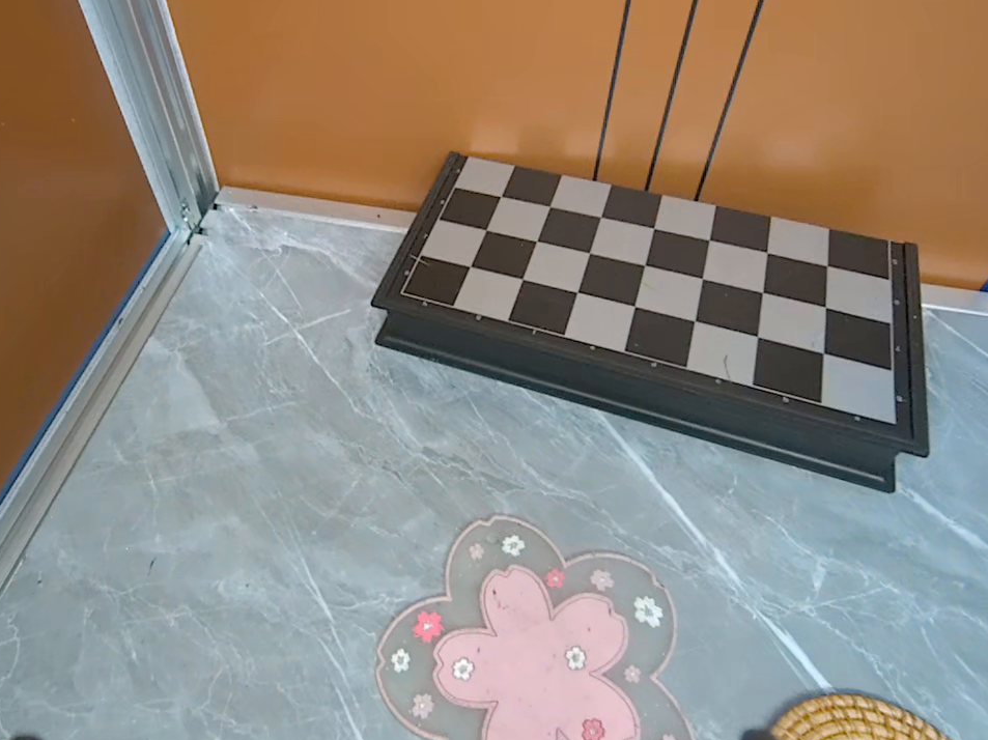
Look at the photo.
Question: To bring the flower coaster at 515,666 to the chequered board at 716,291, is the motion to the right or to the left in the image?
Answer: right

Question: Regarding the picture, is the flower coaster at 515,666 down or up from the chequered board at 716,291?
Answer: down

